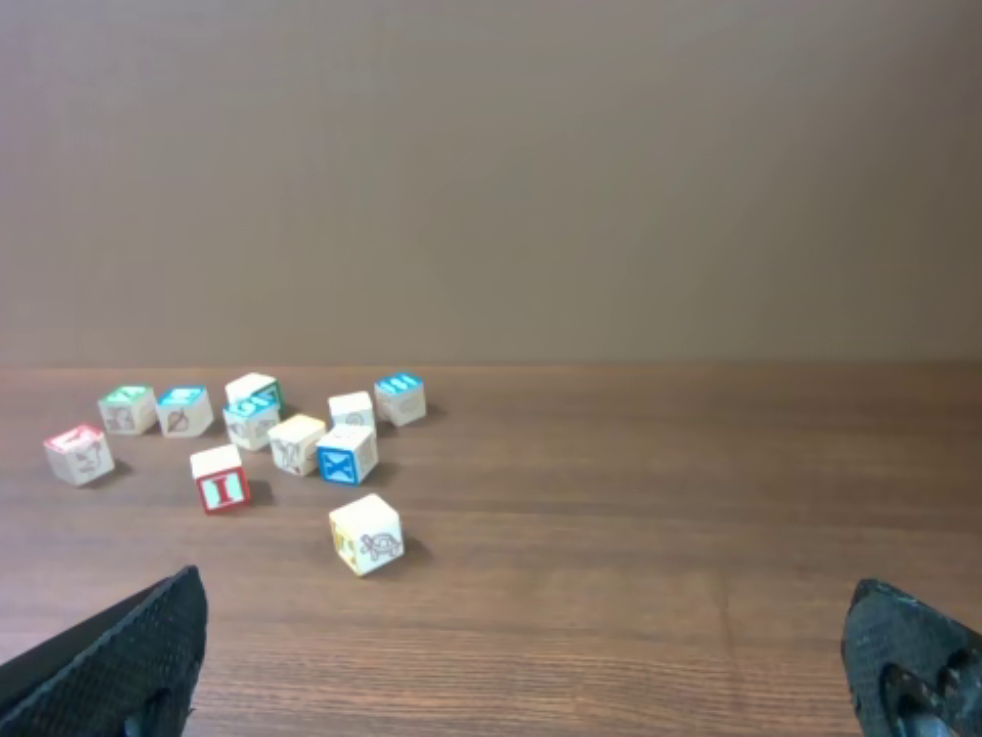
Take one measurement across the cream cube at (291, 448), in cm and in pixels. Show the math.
Physical size ≈ 3.9 cm
Opposite edges: (286, 469), (301, 416)
Size in pixels = √((301 − 286)² + (469 − 416)²) = 55 px
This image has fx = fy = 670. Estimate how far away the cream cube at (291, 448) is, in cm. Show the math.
Distance = focal length × physical size ÷ size in pixels = 670 × 3.9 ÷ 55 = 47.5 cm
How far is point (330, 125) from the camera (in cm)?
56.7
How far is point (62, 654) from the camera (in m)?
0.068
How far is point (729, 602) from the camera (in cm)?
34.8
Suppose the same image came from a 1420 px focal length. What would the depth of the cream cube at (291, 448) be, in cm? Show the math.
Distance = focal length × physical size ÷ size in pixels = 1420 × 3.9 ÷ 55 = 100.7 cm
